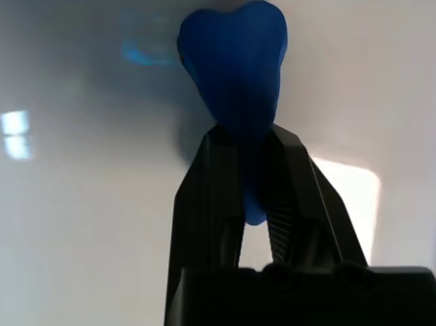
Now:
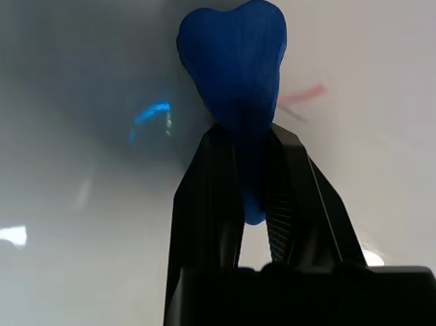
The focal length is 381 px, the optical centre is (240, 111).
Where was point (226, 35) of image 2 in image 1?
moved
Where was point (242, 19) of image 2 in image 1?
moved
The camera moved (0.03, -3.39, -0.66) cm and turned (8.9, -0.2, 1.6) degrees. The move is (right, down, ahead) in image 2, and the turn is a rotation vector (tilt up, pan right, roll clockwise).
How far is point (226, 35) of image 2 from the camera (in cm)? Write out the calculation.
Match in image 1: it moved, so can't triangulate
Depth by eye ≈ 12.1 cm
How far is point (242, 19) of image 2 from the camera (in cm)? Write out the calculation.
Match in image 1: it moved, so can't triangulate
Depth by eye ≈ 12.2 cm
